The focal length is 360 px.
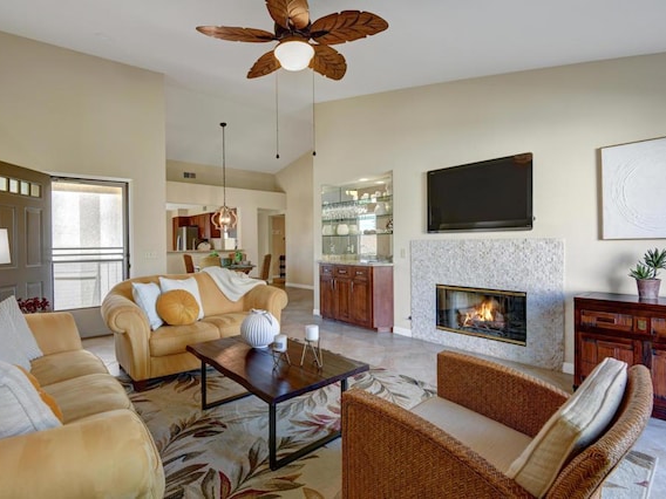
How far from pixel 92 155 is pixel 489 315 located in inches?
206

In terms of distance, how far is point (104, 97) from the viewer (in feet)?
15.1

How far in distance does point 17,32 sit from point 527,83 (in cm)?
549

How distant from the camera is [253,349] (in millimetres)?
2637

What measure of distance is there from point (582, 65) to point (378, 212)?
9.31ft

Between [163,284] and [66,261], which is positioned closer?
[163,284]

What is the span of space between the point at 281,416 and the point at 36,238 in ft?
12.0

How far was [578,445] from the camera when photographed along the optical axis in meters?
0.94

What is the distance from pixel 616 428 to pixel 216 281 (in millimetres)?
3649

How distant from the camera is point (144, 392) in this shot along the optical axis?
2.94 m

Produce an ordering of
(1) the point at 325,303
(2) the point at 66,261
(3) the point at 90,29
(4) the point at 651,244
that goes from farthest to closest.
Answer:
(1) the point at 325,303
(2) the point at 66,261
(3) the point at 90,29
(4) the point at 651,244

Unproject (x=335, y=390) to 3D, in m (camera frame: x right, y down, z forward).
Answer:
(0.02, 1.18, 3.02)

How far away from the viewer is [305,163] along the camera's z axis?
9.43 m

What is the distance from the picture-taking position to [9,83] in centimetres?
393

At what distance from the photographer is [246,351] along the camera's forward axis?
2.59m

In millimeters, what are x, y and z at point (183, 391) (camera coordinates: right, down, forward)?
(-1253, 1191, 2976)

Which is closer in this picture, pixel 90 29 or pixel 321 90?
pixel 90 29

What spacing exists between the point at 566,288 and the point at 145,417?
373cm

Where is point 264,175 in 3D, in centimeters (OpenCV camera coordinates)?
(-198, -214, 1031)

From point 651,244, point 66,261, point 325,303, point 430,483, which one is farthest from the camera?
point 325,303

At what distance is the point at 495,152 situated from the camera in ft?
12.9

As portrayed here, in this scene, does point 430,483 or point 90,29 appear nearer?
point 430,483

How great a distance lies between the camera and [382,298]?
499cm
